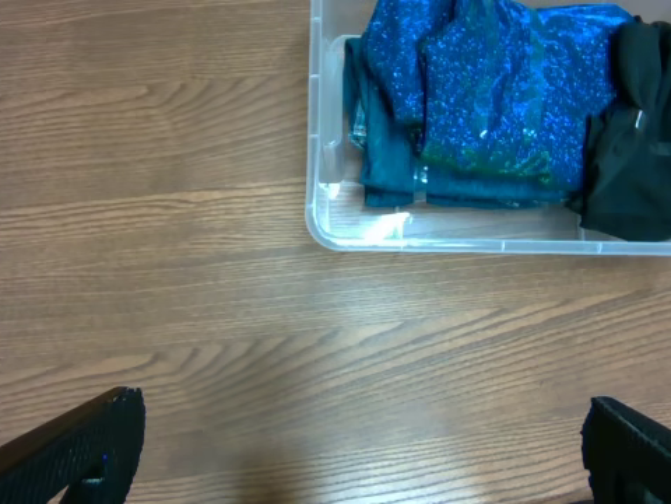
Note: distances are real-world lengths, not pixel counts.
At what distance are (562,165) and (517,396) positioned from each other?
242 mm

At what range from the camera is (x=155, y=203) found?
1.589ft

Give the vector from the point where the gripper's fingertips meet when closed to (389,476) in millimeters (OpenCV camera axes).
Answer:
(50, 194, 360)

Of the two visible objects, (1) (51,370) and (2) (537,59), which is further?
(1) (51,370)

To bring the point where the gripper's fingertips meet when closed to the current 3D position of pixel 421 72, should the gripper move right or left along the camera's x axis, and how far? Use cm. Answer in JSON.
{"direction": "right", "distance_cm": 6.8}

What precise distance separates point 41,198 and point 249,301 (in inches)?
9.48

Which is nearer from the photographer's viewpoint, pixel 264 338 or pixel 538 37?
pixel 538 37

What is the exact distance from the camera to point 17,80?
50.0 centimetres

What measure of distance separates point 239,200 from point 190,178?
0.057m

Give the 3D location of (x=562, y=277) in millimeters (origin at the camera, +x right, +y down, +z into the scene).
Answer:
(250, 28, 483)

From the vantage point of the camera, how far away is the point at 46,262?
18.70 inches

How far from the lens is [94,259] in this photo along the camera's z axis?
47.6 centimetres

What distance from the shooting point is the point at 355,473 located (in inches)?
17.93

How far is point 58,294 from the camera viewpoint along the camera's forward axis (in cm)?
47.1

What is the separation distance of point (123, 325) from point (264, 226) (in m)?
0.173

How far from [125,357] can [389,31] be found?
15.74 inches

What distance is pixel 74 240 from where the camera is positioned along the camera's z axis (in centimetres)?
47.8

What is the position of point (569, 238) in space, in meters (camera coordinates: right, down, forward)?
(0.260, -0.015, 0.488)

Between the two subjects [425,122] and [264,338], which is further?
[264,338]

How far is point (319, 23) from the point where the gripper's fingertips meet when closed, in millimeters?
354

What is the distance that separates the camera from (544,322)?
0.477 meters

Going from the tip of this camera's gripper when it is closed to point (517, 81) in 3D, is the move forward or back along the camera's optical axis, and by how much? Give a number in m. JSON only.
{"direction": "forward", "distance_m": 0.281}

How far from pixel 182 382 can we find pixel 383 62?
1.182 ft

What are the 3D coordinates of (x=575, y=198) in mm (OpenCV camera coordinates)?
(237, -53, 433)

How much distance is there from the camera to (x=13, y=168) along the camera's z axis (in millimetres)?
487
